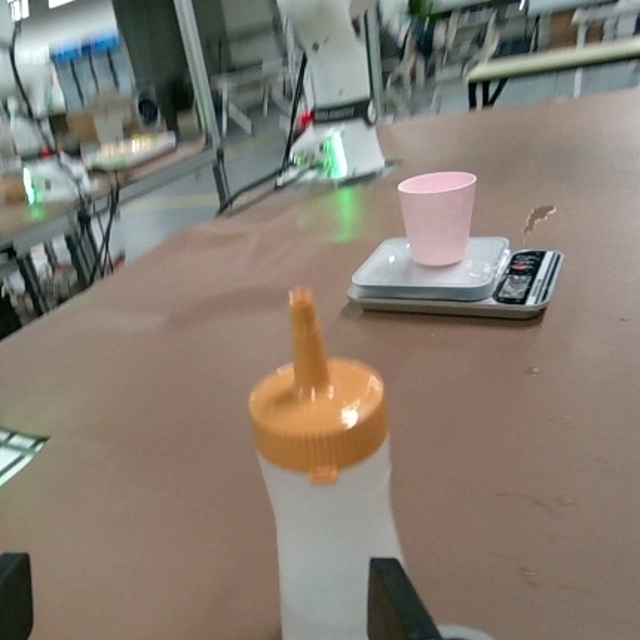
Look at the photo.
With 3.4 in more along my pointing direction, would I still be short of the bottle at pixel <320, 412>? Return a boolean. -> False
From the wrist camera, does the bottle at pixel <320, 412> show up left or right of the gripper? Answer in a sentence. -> To grasp the bottle at pixel <320, 412>, the jaws have to slide right.
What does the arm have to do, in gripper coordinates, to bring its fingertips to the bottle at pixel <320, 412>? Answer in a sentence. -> The TCP reaches the bottle at pixel <320, 412> after a tool-frame translation of 1.5 in right, 1.4 in up and 2.0 in forward.
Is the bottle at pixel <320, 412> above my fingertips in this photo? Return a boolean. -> True.
